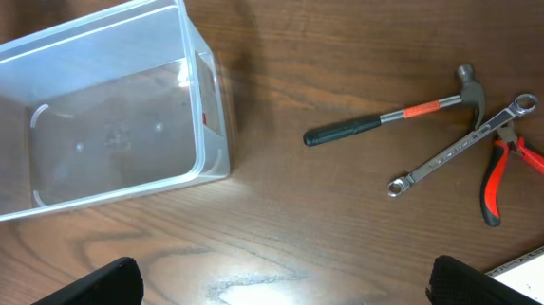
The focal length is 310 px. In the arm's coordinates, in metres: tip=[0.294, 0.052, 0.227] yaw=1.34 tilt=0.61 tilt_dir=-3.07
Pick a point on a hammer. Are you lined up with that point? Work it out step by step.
Hammer: pixel (471, 98)
Going straight down, the gripper lands at: (327, 235)
Offset right in the image ≈ 0.145 m
Offset up in the image ≈ 0.137 m
Image right, in the arm's axes = (cos(yaw), sin(yaw)) = (cos(1.34), sin(1.34)) = (0.229, 0.973)
Image up, in the arm's axes = (-sin(yaw), cos(yaw)) = (-0.973, 0.229)
Move = offset right × image right + offset up × image up = 0.145 × (0.229, 0.973) + 0.137 × (-0.973, 0.229) = (-0.100, 0.172) m
Goal = tip + move = (0.294, 0.052) + (-0.100, 0.172) = (0.194, 0.224) m
Length of the move = √((-0.100)² + 0.172²) = 0.199 m
Lined up (within 0.02 m)? 0.199 ≥ 0.02, so no
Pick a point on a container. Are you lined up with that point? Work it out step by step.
Container: pixel (103, 124)
Going straight down, the gripper lands at: (327, 235)
Offset right in the image ≈ -0.289 m
Offset up in the image ≈ 0.138 m
Image right, in the arm's axes = (cos(yaw), sin(yaw)) = (cos(1.34), sin(1.34)) = (0.229, 0.973)
Image up, in the arm's axes = (-sin(yaw), cos(yaw)) = (-0.973, 0.229)
Move = offset right × image right + offset up × image up = -0.289 × (0.229, 0.973) + 0.138 × (-0.973, 0.229) = (-0.200, -0.250) m
Goal = tip + move = (0.294, 0.052) + (-0.200, -0.250) = (0.094, -0.198) m
Length of the move = √((-0.200)² + (-0.250)²) = 0.320 m
Lined up (within 0.02 m)? 0.320 ≥ 0.02, so no
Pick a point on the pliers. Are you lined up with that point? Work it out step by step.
Pliers: pixel (509, 142)
Going straight down, the gripper lands at: (327, 235)
Offset right in the image ≈ 0.174 m
Offset up in the image ≈ 0.090 m
Image right, in the arm's axes = (cos(yaw), sin(yaw)) = (cos(1.34), sin(1.34)) = (0.229, 0.973)
Image up, in the arm's axes = (-sin(yaw), cos(yaw)) = (-0.973, 0.229)
Move = offset right × image right + offset up × image up = 0.174 × (0.229, 0.973) + 0.090 × (-0.973, 0.229) = (-0.048, 0.190) m
Goal = tip + move = (0.294, 0.052) + (-0.048, 0.190) = (0.246, 0.242) m
Length of the move = √((-0.048)² + 0.190²) = 0.196 m
Lined up (within 0.02 m)? 0.196 ≥ 0.02, so no
